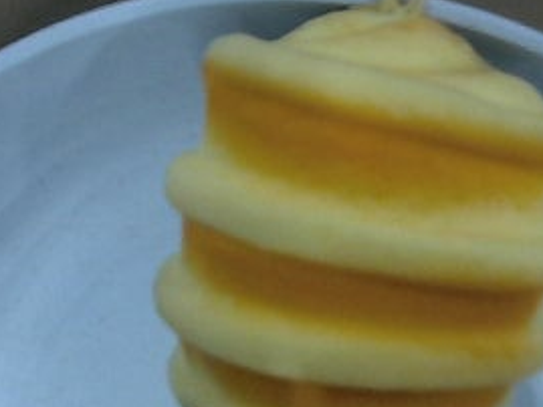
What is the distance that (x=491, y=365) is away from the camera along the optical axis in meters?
0.132

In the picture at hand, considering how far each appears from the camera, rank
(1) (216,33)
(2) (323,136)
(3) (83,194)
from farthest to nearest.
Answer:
1. (3) (83,194)
2. (1) (216,33)
3. (2) (323,136)

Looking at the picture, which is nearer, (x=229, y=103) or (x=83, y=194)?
(x=229, y=103)

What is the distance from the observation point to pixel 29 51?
0.541ft

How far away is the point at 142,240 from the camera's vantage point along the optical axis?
0.186 metres

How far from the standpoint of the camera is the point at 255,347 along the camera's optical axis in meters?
0.133

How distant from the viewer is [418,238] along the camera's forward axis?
127 mm

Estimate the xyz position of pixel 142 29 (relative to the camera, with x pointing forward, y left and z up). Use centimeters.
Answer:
(16.3, 2.2, 3.0)

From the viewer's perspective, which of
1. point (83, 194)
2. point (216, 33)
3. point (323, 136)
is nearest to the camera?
point (323, 136)

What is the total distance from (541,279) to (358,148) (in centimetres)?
3.3

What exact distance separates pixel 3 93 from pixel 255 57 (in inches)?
2.30

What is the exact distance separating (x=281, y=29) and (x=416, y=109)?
45mm

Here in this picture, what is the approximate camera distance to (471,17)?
164 mm

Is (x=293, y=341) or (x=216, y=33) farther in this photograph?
(x=216, y=33)

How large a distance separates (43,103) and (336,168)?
0.068 m

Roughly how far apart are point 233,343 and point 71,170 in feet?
0.205

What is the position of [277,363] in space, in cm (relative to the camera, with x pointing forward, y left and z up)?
(13.2, -0.1, -2.2)

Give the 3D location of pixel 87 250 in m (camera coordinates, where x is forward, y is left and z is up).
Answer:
(0.189, 0.036, -0.009)

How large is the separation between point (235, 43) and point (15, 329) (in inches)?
3.50

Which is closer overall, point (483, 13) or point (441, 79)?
point (441, 79)

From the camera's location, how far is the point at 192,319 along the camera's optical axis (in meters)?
0.139

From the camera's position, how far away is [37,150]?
177 mm

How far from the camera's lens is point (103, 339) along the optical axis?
0.636ft
